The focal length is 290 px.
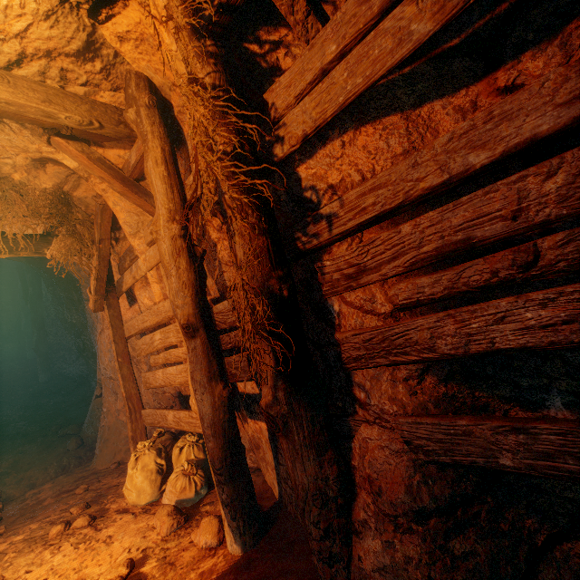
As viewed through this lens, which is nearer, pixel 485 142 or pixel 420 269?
pixel 485 142

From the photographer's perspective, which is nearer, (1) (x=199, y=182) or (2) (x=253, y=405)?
(1) (x=199, y=182)

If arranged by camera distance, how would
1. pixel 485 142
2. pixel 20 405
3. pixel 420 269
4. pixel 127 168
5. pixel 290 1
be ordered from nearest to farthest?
pixel 485 142 → pixel 420 269 → pixel 290 1 → pixel 127 168 → pixel 20 405

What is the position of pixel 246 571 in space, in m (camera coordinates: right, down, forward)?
(-0.34, 2.15, 2.22)

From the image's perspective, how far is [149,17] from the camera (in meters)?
2.31

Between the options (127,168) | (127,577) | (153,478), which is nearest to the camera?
(127,577)

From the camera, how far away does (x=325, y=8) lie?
2.10 m

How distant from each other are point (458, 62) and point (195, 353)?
276 centimetres

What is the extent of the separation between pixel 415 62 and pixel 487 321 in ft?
5.16

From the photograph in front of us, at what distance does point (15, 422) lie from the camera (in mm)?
7461

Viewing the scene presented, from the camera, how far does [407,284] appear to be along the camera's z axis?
5.12 feet

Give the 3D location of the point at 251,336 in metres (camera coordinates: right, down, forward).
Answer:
(-0.23, 0.27, 1.70)

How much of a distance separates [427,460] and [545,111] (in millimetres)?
1683

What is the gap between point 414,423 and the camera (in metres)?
1.58

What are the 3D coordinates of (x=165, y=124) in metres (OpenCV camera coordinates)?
(-1.26, -1.67, 2.92)

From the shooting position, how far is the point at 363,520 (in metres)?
1.67

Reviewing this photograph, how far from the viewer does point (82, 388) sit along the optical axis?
962cm

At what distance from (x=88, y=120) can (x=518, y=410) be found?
162 inches

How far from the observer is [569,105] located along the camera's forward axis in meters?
1.06

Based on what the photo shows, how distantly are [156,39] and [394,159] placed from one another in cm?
236

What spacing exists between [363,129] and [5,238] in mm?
4938

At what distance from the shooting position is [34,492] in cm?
511

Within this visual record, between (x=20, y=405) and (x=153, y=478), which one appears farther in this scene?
(x=20, y=405)
